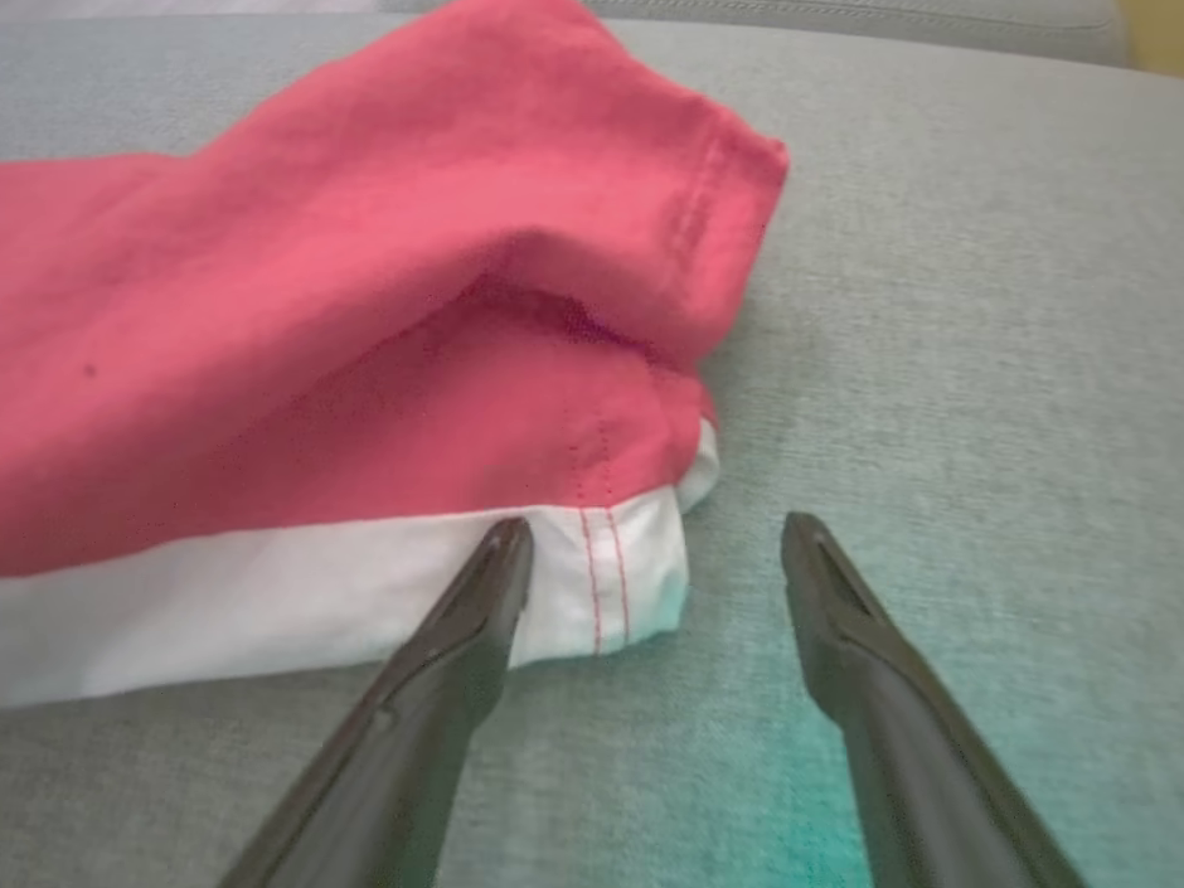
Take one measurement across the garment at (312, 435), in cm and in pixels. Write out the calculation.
Real size: about 10.0 cm
Endpoints: (284, 91), (332, 666)
Size in the image = sqrt((332 - 284)^2 + (666 - 91)^2) = 577 px
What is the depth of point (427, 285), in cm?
9.3
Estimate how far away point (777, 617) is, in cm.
11.9
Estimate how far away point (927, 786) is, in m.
0.063
